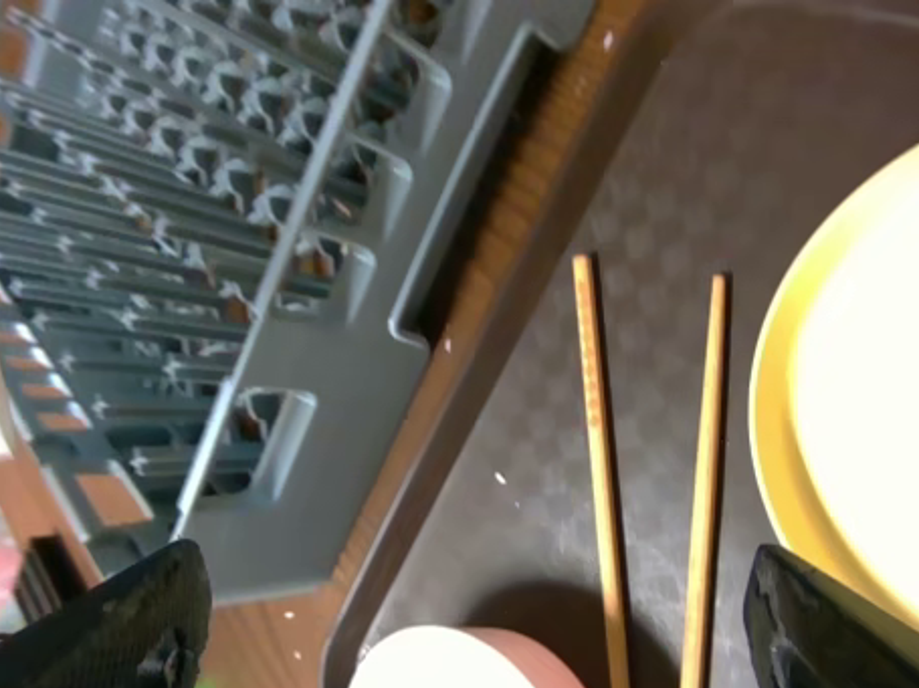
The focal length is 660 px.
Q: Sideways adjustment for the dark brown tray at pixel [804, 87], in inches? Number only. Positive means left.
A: -5
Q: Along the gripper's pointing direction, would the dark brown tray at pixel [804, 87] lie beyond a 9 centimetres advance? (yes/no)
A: yes
